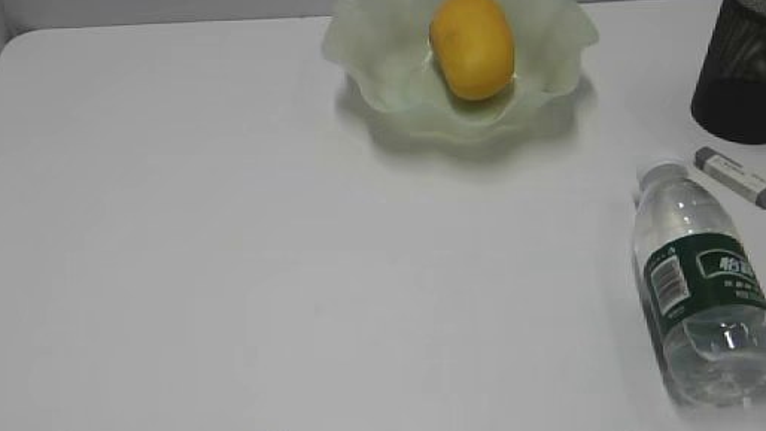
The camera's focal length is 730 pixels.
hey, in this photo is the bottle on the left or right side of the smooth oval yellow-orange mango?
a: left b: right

b

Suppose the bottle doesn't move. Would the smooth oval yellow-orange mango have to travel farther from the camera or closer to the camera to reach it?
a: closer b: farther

a

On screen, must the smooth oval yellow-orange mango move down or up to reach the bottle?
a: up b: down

b

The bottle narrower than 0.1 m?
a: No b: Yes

b

